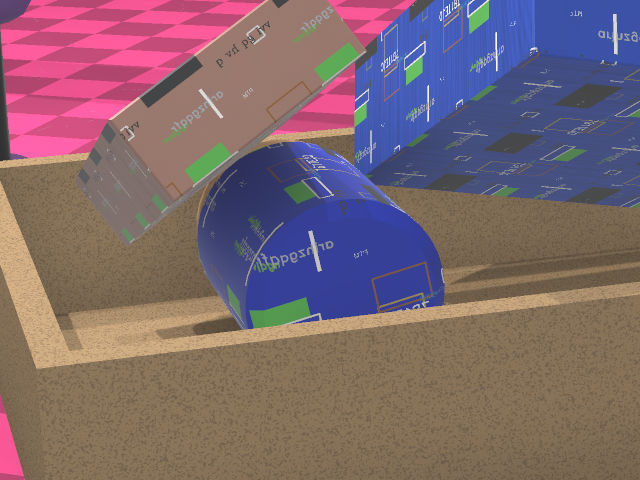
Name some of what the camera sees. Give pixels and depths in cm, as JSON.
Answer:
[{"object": "box", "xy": [214, 111], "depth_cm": 63.9}]

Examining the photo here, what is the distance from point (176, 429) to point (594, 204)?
35.8 centimetres

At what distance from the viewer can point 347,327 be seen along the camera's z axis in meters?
0.62

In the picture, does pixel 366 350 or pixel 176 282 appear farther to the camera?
pixel 176 282

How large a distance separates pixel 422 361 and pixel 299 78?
0.356 feet

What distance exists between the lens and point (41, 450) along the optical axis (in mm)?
605

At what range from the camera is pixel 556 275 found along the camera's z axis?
88.1cm

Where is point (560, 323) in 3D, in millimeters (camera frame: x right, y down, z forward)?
(83, 29, 636)

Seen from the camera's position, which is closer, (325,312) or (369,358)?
(369,358)

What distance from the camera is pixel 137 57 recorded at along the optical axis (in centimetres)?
139.2

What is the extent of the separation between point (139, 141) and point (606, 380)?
184mm

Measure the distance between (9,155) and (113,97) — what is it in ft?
1.00

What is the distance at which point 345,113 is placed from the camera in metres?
1.21

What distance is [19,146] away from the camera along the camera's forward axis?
115.1 centimetres

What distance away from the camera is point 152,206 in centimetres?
67.5

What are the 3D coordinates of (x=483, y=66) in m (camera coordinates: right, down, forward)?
(0.062, -0.066, 0.695)

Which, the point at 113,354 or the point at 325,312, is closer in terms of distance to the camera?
the point at 113,354

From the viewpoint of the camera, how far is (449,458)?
64.0 centimetres
